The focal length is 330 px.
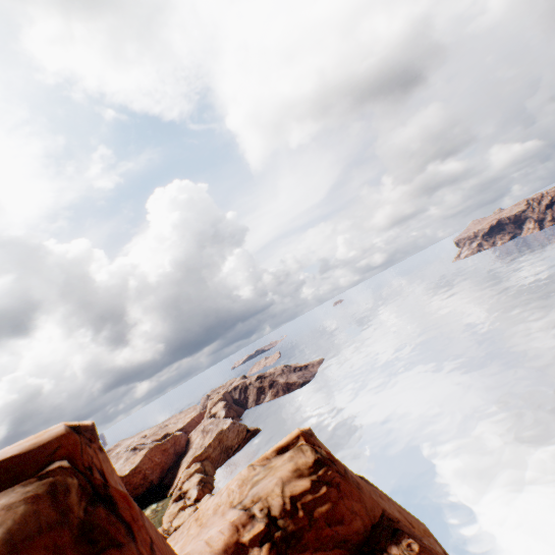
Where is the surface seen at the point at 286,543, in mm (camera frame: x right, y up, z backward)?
(370, -12965, -16280)

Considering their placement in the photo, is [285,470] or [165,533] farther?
[165,533]

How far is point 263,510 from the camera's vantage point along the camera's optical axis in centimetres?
1777

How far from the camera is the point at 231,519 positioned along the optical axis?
17788 mm

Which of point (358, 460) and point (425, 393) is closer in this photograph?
point (358, 460)

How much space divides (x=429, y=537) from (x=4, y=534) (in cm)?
2899

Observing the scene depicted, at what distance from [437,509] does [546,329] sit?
45.5 m

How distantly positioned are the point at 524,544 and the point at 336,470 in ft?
76.4

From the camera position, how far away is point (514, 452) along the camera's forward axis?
4057 cm

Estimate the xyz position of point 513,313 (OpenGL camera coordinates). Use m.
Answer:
(55.68, -8.56, -80.86)

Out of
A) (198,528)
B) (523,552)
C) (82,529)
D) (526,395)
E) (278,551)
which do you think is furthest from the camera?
(526,395)

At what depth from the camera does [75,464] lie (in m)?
6.82

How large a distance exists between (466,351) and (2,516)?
83277 mm

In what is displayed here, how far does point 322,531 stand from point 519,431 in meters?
38.9

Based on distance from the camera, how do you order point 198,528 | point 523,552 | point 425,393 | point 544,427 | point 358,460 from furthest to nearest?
point 425,393, point 358,460, point 544,427, point 523,552, point 198,528

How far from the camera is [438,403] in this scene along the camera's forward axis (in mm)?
59506

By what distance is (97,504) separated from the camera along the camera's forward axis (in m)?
5.98

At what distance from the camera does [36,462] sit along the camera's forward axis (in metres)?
6.40

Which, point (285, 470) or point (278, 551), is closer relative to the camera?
point (278, 551)

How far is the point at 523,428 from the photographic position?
43587mm

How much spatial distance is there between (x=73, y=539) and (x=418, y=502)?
4656cm

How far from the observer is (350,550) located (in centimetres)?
1725

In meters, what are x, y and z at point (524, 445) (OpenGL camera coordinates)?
(29.09, -19.94, -40.84)
